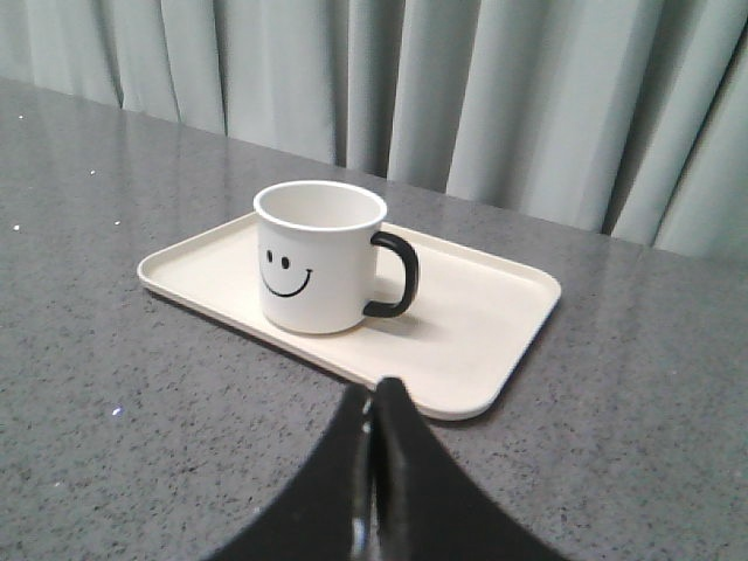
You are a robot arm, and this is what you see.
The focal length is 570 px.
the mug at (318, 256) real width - 11.0 cm
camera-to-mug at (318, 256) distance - 37.5 cm
